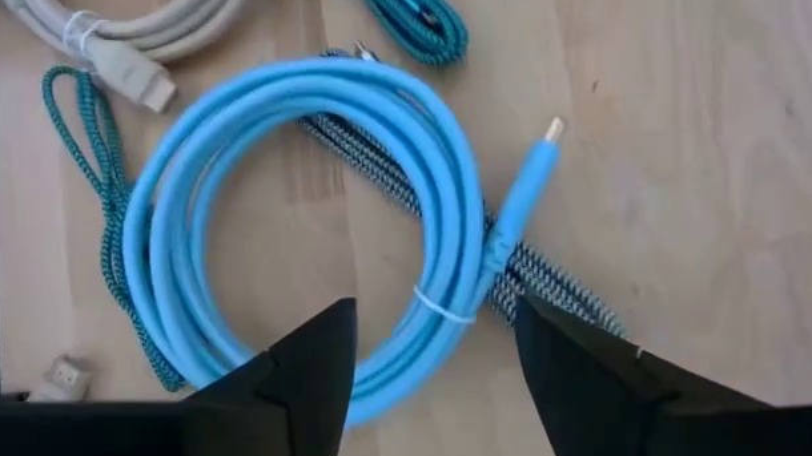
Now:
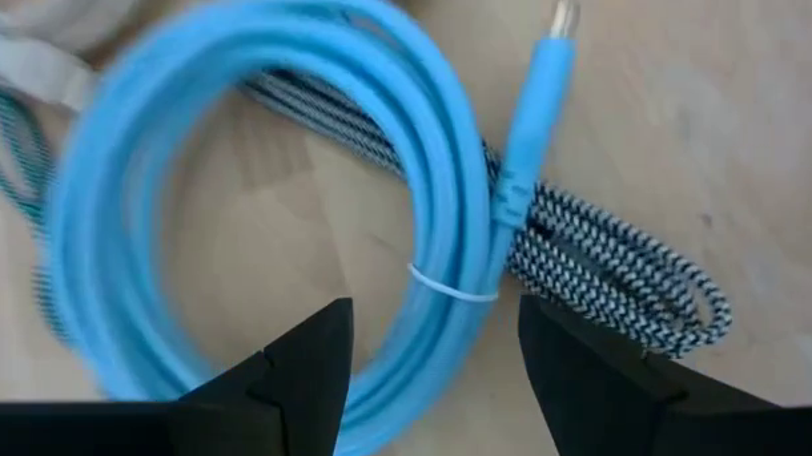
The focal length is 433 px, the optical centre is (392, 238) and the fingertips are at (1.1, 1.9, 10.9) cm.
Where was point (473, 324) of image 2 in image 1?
[454, 339]
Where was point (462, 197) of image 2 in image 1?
[462, 243]
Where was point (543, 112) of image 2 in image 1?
[531, 193]
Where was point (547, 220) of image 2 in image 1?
[520, 269]
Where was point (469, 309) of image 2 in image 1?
[453, 327]
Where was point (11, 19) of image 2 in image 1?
[113, 28]
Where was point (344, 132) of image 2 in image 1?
[375, 171]
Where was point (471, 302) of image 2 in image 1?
[456, 322]
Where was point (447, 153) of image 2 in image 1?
[457, 209]
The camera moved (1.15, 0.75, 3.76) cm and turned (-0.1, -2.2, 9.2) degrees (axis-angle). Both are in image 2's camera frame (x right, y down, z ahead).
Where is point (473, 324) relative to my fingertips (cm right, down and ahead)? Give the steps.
In image 1: (454, 339)
Lens distortion: small, but the shift is too small to rely on once the turn is undone
Estimated depth ≈ 11.1 cm
Right of the camera = (x − centre x) × depth / focal length = (473 − 392) × 11.1 / 433 = 2.1 cm
Down from the camera = (y − centre y) × depth / focal length = (324 − 238) × 11.1 / 433 = 2.2 cm
Offset = (right, down, depth) − fingertips = (2.1, 2.2, 11.1) − (1.1, 1.9, 10.9) = (1.0, 0.3, 0.2) cm
Between the fingers? yes
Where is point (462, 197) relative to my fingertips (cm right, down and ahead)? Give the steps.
In image 1: (462, 243)
Lens distortion: small
With the camera's turn undone = (462, 243) rotated by (0.1, 2.2, -9.2) degrees = (479, 230)
Disparity in y = 230 − 197 = 33 px
Pixels from centre = 230 − 238 = -8 px
Depth = (focal length × move down − pixels from centre × move ahead) / disparity = (433 × 0.75 − (-8) × 3.76) / 33 = (324.75 − (-30.08)) / 33 = 354.83 / 33 = 10.8 cm
Right of the camera = (x − centre x) × depth / focal length = (462 − 392) × 10.8 / 433 = 1.7 cm
Down from the camera = (y − centre y) × depth / focal length = (197 − 238) × 10.8 / 433 = -1.0 cm
Offset = (right, down, depth) − fingertips = (1.7, -1.0, 10.8) − (1.1, 1.9, 10.9) = (0.6, -2.9, -0.1) cm
Between the fingers? no
